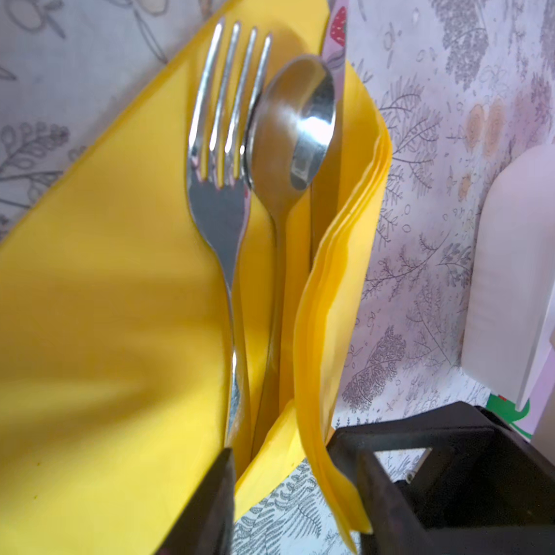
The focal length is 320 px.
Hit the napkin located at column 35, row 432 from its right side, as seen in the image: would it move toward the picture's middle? no
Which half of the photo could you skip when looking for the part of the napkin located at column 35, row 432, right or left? right
